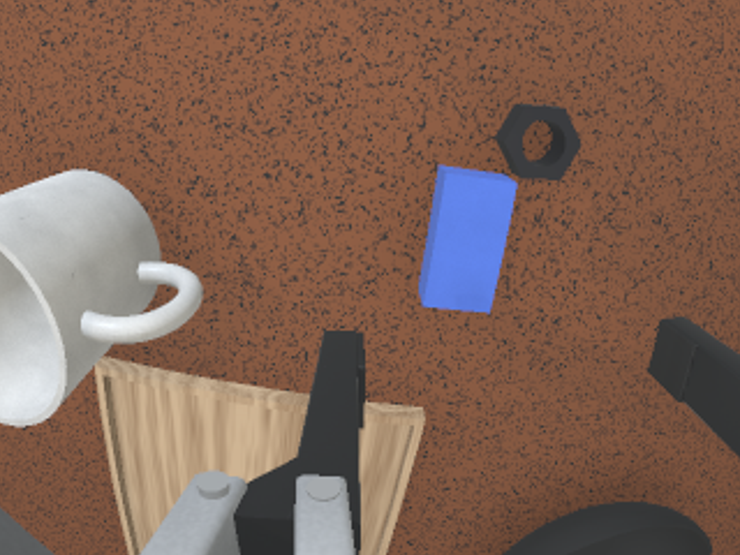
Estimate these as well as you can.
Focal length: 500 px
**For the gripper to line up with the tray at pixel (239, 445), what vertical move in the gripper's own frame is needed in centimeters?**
Just 12.8 centimetres down.

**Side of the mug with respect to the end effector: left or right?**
I'm going with left.

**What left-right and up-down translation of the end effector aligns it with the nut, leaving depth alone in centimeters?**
5.1 centimetres to the right and 4.5 centimetres up in the gripper frame.

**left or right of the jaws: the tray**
I'm going with left.

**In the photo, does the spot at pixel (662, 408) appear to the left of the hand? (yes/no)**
no

